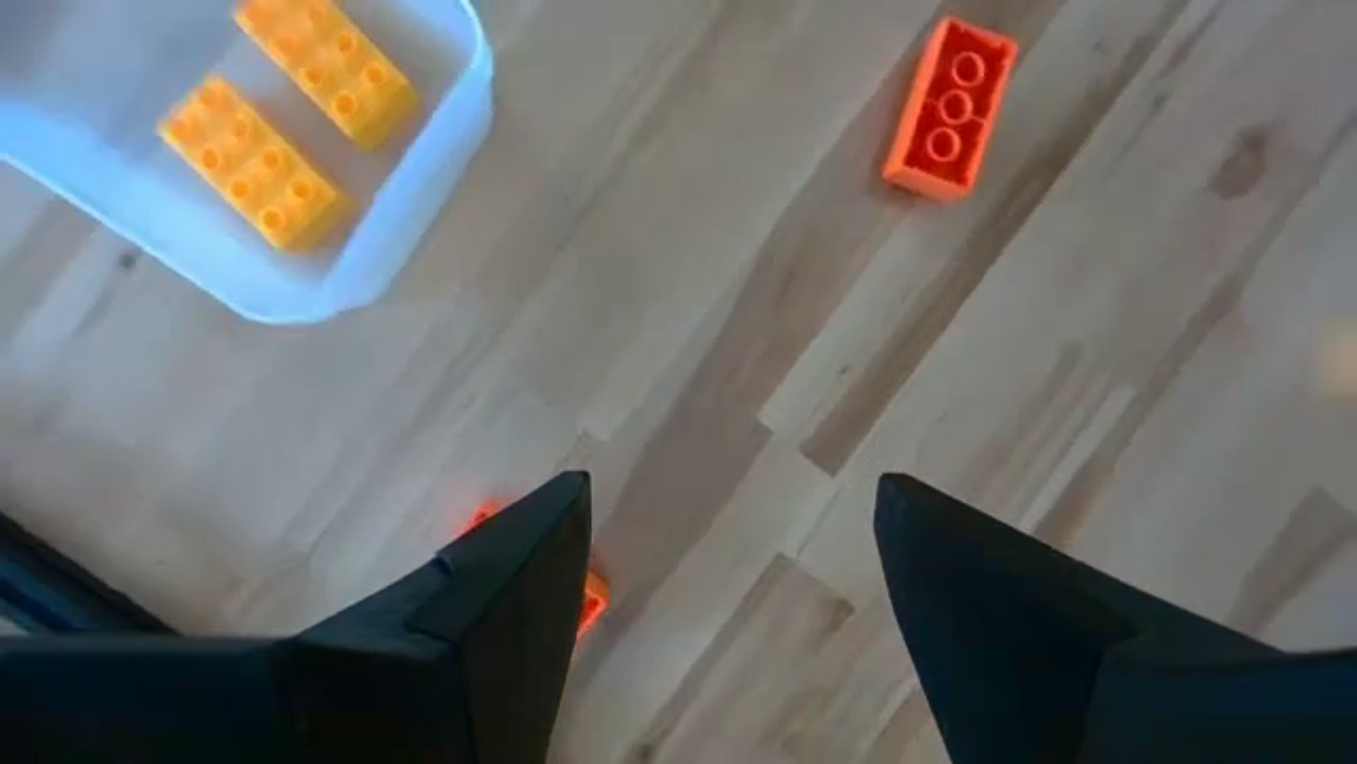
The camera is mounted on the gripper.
> Would a 6.9 cm slot accommodate the yellow studded block at 219,134 widthwise?
A) Yes
B) No
A
> How far away from the viewer does the orange block at 948,115 sit?
A) 28.6 cm
B) 42.1 cm
A
> Estimate how far from the lens the yellow studded block at 219,134 is.
A) 40.7 cm
B) 16.9 cm
C) 26.3 cm
C
